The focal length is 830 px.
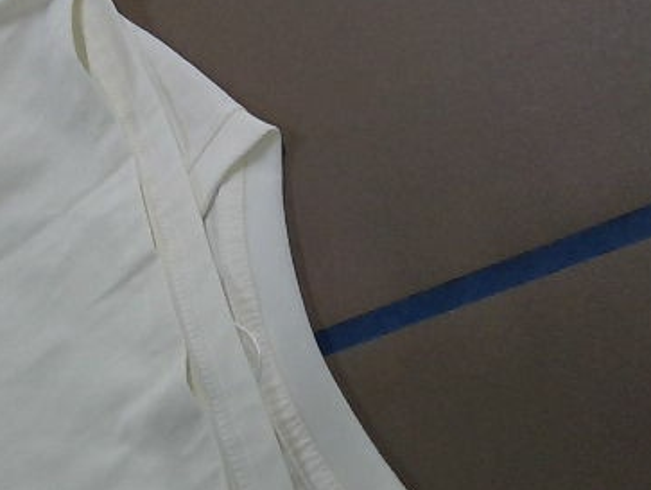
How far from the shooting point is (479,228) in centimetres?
28.5

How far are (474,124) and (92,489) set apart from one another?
20.1 centimetres

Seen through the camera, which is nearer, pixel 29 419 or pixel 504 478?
pixel 504 478

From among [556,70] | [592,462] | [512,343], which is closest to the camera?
[592,462]

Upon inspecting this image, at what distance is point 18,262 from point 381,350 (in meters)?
0.19

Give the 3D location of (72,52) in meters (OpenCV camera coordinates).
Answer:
(-0.124, -0.094, 0.405)

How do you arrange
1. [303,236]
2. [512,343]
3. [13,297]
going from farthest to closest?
[13,297]
[303,236]
[512,343]

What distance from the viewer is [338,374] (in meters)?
0.29

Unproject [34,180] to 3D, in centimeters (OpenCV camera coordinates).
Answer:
(-13.8, -3.1, 39.2)

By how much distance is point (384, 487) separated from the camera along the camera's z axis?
10.63 inches

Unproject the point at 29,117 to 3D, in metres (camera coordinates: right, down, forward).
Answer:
(-0.146, -0.063, 0.407)

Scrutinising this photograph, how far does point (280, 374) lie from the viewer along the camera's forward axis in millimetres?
300

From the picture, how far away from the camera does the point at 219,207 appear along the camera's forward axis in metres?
0.34

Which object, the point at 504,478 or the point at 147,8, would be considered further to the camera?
the point at 147,8

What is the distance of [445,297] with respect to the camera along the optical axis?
28.3cm

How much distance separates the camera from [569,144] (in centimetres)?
28.0

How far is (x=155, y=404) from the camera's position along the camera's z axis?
319 millimetres

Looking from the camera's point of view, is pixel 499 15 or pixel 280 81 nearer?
pixel 499 15

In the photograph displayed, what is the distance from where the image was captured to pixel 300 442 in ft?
0.95

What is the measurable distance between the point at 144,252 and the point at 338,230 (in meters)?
0.09

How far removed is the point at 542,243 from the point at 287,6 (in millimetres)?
156

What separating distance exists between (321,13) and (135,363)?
16.2cm

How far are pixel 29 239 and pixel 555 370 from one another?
24.5 cm
